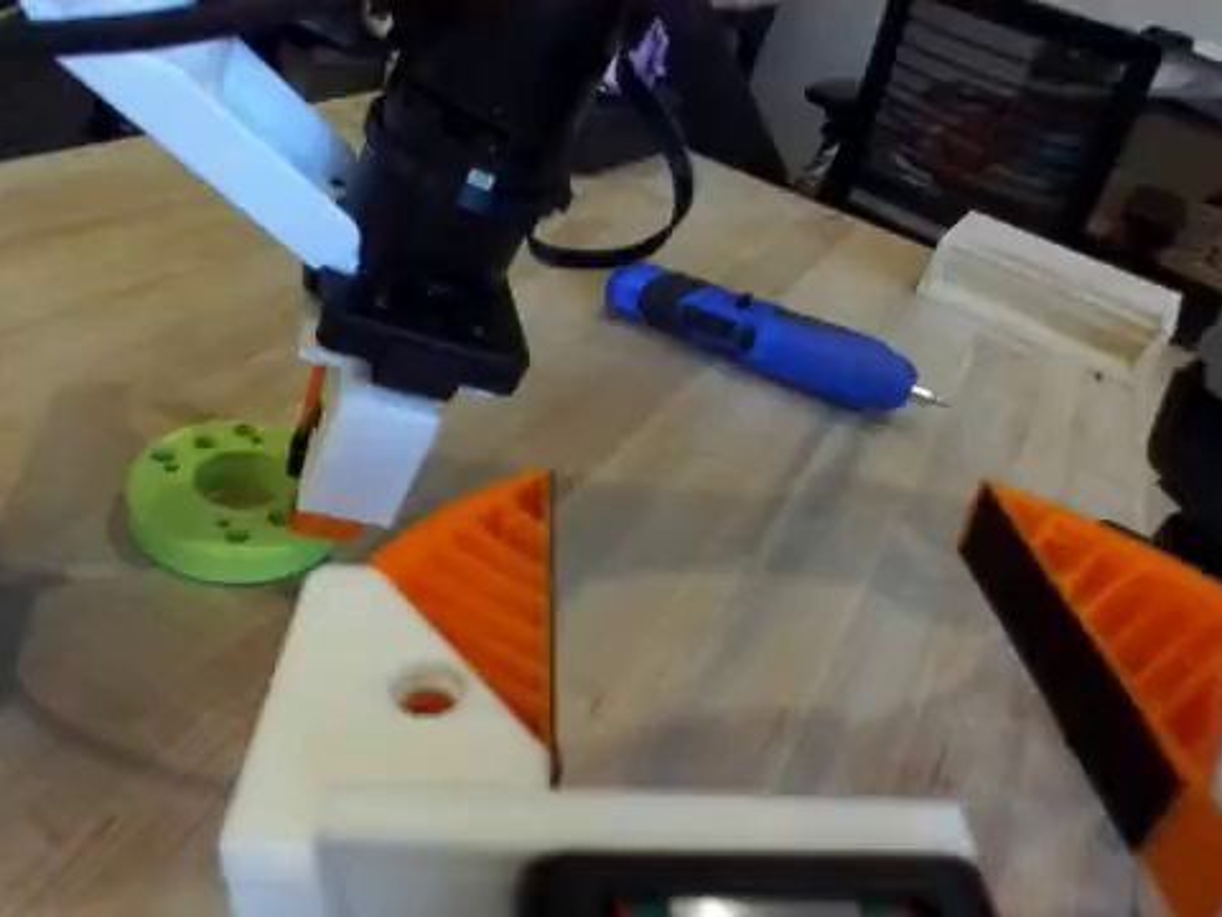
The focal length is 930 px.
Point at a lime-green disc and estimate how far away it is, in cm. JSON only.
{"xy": [207, 480], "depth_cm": 40.2}
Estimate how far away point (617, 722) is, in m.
0.366
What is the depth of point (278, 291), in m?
0.576
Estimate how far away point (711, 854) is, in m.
0.086
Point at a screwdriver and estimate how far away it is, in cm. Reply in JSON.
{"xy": [795, 347], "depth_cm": 58.9}
